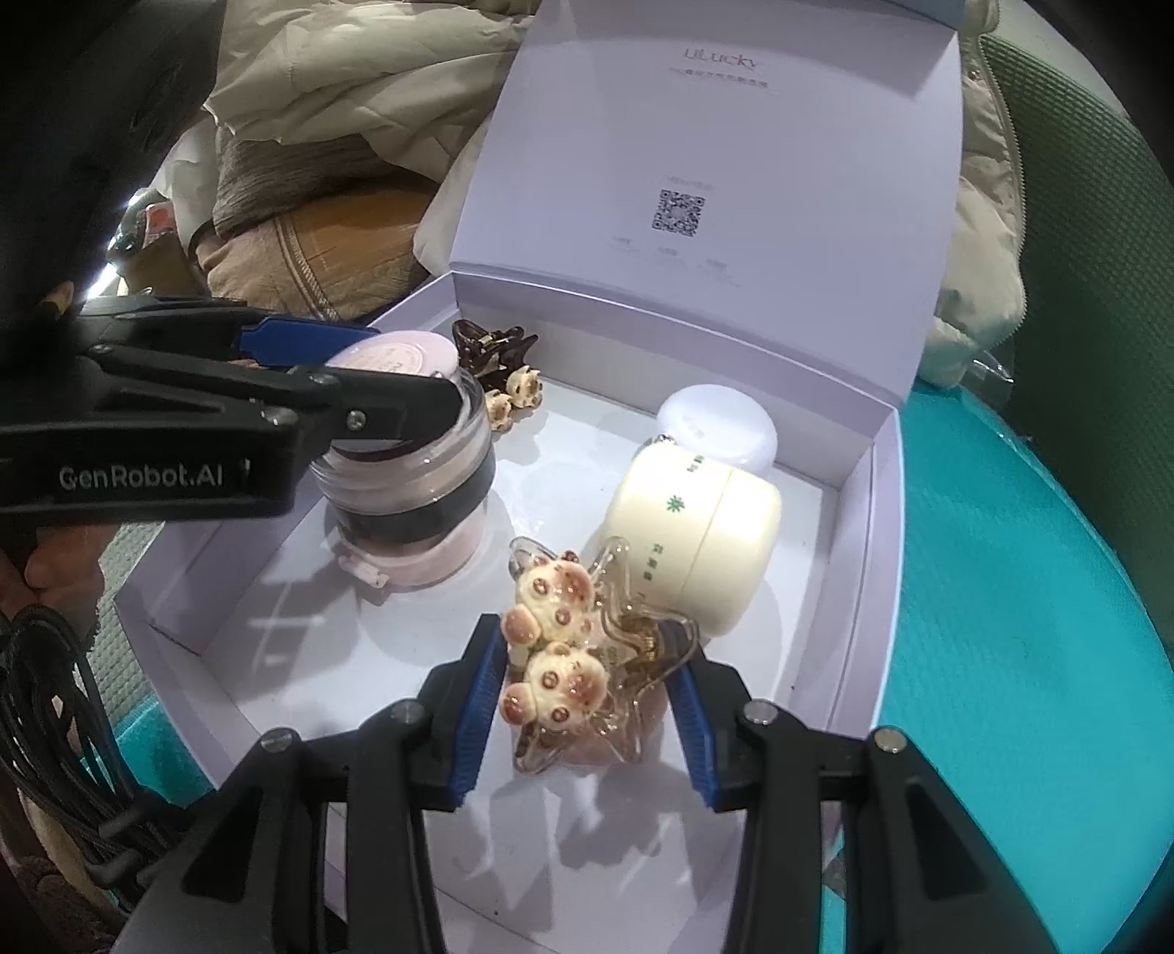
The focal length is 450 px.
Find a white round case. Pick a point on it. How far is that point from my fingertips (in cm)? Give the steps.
Where the fingertips would meet: at (586, 632), depth ≈ 12.9 cm
White round case: at (720, 425), depth ≈ 15.9 cm
Ahead = object depth − fingertip depth = 15.9 − 12.9 = 3.0 cm
Right of the fingertips ≈ 4.9 cm
Down from the fingertips ≈ -6.6 cm
Total distance = √(ahead² + right² + down²) = √(3.0² + 4.9² + (-6.6)²) = 8.8 cm
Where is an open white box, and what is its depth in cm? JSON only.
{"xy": [872, 529], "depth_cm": 12.9}
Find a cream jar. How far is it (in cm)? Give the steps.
Position in the image: (698, 543)
Edge pixels: (611, 502), (765, 573)
Span in the image = √((765 − 611)² + (573 − 502)²) = 170 px
True span ≈ 4.6 cm
Depth = focal length × true span / span in the image = 450 × 4.6 / 170 = 12.2 cm
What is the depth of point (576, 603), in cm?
10.2
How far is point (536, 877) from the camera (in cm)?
10.4
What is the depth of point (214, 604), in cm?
14.0
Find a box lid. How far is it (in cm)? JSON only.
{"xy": [720, 175], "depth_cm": 13.9}
